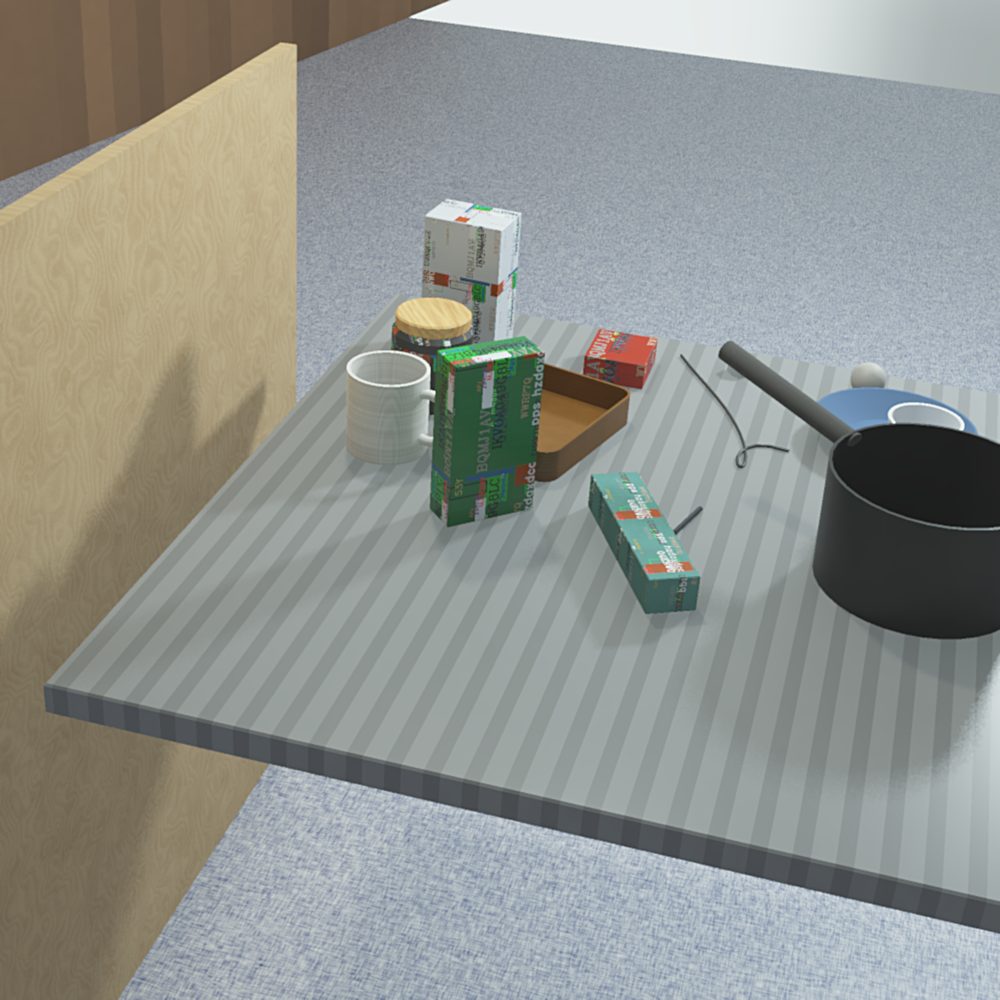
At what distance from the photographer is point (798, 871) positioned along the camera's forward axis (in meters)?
1.191

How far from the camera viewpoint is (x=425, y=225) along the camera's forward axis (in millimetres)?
1819

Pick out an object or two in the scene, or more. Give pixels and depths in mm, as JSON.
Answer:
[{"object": "box", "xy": [474, 263], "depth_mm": 1819}]

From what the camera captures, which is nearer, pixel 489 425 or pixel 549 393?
pixel 489 425

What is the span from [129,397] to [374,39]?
4538 millimetres

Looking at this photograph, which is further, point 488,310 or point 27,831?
point 488,310

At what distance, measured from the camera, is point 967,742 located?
131.6 centimetres

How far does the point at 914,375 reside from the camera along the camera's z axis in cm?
366.8

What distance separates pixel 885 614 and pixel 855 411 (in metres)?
0.421

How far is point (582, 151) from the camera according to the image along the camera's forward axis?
4939 mm

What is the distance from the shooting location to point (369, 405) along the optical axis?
1.629 meters

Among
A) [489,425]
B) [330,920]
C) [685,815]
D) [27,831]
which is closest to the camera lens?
[685,815]

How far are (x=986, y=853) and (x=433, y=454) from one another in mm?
629

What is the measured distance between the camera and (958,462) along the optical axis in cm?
156.2

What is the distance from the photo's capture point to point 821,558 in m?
1.499

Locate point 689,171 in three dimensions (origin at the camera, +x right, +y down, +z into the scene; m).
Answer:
(0.563, -0.975, 4.835)

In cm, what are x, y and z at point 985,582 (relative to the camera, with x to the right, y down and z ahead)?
(42.3, 7.2, 141.8)

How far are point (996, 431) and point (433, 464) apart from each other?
2.192 ft
